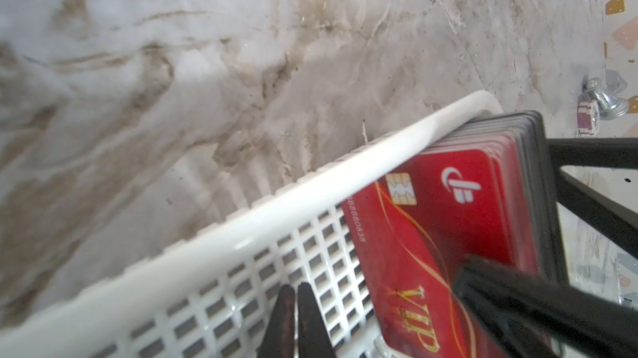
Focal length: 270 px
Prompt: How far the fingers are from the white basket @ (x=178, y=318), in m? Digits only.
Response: 0.037

